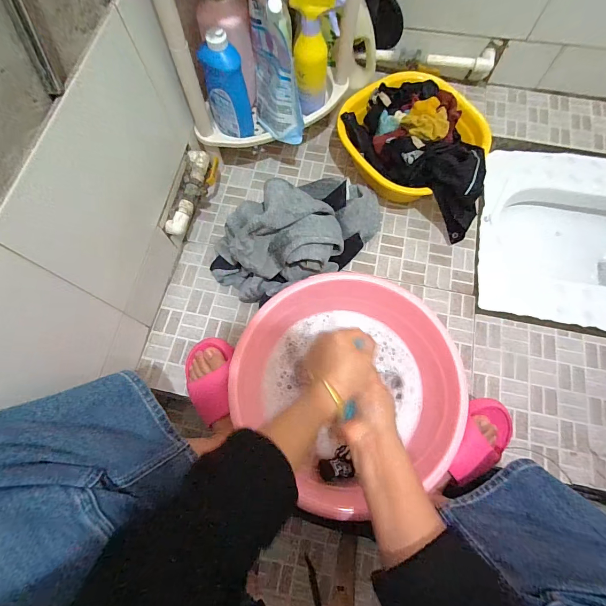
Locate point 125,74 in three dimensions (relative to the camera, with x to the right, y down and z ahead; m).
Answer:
(-0.234, -0.302, 0.444)

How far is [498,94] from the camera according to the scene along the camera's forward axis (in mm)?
766

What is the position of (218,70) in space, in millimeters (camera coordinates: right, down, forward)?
(-134, -367, 532)

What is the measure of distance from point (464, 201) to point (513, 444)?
43.3 cm

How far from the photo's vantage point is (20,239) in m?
0.351

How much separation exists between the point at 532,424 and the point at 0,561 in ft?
2.311

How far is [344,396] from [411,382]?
0.244m

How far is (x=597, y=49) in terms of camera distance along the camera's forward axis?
70.6 cm

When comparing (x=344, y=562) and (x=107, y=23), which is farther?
(x=344, y=562)

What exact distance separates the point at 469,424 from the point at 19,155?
0.655 m

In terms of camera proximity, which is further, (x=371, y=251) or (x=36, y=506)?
(x=371, y=251)

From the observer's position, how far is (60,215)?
0.402 m

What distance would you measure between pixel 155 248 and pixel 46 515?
17.23 inches

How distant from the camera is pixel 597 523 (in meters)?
0.355

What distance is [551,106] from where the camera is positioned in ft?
2.482

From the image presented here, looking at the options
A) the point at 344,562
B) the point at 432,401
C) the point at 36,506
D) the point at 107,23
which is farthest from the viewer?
the point at 344,562

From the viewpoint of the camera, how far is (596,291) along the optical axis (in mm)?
653

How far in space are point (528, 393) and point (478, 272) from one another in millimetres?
239

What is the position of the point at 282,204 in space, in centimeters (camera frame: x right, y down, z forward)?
(-3.2, -15.2, 52.1)

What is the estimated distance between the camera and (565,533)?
1.146 feet

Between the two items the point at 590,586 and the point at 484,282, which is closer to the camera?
the point at 590,586

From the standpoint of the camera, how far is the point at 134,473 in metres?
0.351

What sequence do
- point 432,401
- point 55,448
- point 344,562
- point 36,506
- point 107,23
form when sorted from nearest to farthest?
point 36,506
point 55,448
point 107,23
point 432,401
point 344,562
